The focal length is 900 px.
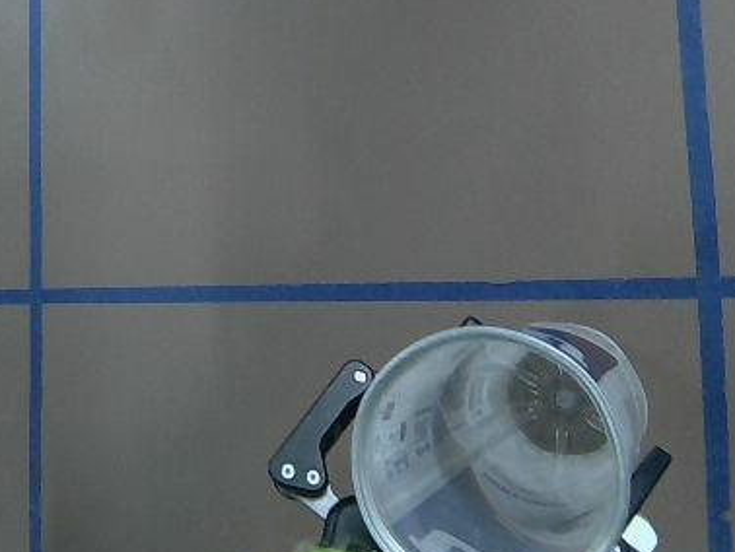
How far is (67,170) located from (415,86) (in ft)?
0.773

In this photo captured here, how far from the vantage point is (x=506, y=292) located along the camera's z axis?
46.6 cm

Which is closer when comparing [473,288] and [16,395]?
[473,288]

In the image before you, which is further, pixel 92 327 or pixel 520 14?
pixel 92 327

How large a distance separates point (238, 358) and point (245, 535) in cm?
10.0

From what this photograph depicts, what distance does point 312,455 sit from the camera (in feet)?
1.048

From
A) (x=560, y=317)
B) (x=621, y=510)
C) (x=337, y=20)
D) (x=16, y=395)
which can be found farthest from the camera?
(x=16, y=395)

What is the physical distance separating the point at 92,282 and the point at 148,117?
111mm

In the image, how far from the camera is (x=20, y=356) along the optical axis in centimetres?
57.4

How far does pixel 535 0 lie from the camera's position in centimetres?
46.2

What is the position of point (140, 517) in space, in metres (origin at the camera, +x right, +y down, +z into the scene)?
(-0.137, 0.147, 0.540)

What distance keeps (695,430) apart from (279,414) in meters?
0.213

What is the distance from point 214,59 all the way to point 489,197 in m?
0.185

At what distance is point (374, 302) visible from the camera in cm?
49.0

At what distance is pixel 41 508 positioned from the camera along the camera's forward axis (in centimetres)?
56.6

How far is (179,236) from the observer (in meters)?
0.532

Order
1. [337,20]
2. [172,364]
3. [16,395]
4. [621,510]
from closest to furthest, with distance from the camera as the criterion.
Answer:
[621,510] < [337,20] < [172,364] < [16,395]

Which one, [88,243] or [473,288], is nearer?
[473,288]

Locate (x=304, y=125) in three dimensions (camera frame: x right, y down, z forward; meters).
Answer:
(-0.036, -0.086, 0.505)

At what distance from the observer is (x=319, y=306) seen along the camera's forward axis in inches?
19.72

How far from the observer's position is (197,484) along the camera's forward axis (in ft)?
1.729

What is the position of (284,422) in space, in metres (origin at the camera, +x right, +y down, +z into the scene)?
(-0.047, 0.083, 0.507)

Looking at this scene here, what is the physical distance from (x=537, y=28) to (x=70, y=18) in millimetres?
299
